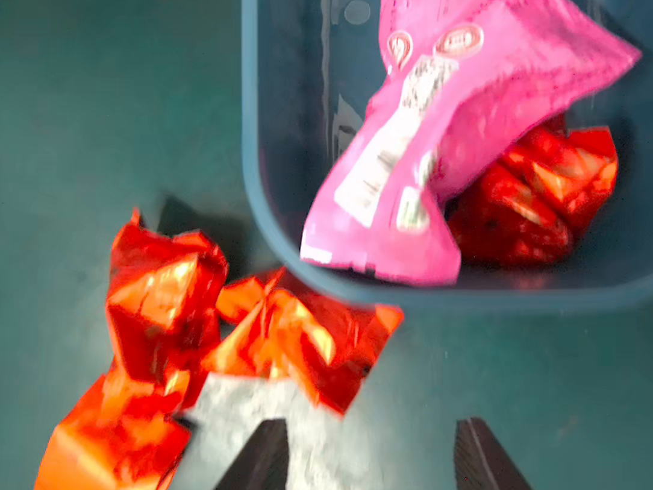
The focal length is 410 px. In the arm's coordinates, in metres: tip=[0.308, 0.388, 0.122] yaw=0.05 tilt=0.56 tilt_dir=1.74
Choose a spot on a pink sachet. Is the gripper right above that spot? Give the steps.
Pink sachet: pixel (521, 53)
Going straight down, the gripper lands at: (373, 368)
Offset right in the image ≈ 0.049 m
Offset up in the image ≈ 0.106 m
Image right, in the arm's axes = (cos(yaw), sin(yaw)) = (cos(0.05), sin(0.05)) = (0.999, 0.050)
Image up, in the arm's axes = (-sin(yaw), cos(yaw)) = (-0.050, 0.999)
Move = offset right × image right + offset up × image up = 0.049 × (0.999, 0.050) + 0.106 × (-0.050, 0.999) = (0.044, 0.108) m
Goal = tip + move = (0.308, 0.388) + (0.044, 0.108) = (0.352, 0.496) m
Distance to move = √(0.044² + 0.108²) = 0.117 m
Lined up (within 0.02 m)? 0.117 ≥ 0.02, so no
